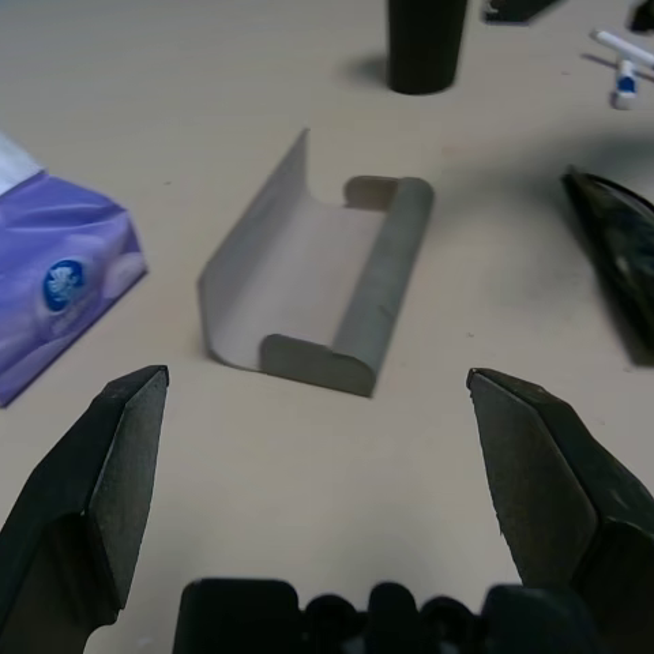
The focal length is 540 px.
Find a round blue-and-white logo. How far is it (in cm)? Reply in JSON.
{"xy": [66, 278], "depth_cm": 26.4}
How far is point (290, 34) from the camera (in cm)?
62.2
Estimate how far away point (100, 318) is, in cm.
29.4
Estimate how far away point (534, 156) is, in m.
0.360
